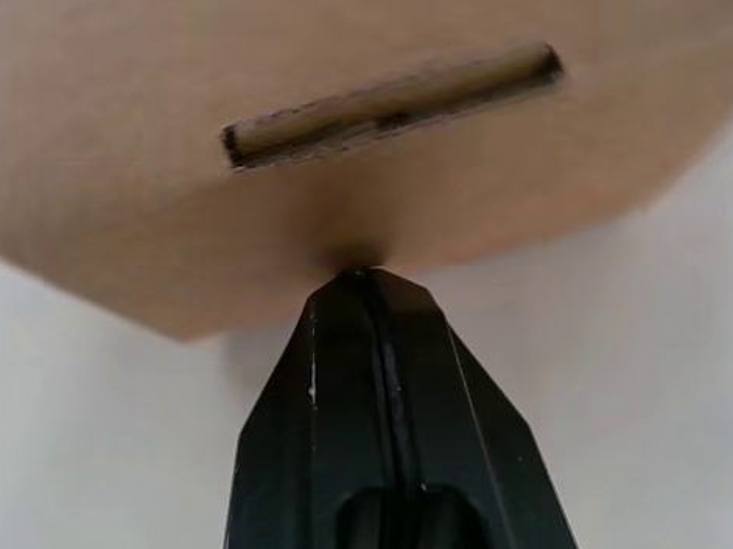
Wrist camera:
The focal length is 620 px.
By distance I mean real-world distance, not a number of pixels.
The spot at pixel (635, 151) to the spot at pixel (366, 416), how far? The distance is about 5.1 centimetres.
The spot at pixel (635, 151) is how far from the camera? Around 8.3 centimetres.
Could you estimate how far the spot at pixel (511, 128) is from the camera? The depth is 6.8 centimetres.
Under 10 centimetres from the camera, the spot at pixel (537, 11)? Yes
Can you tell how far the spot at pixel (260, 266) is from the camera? 8.7 centimetres or so.
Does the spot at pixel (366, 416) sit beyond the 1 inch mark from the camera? Yes
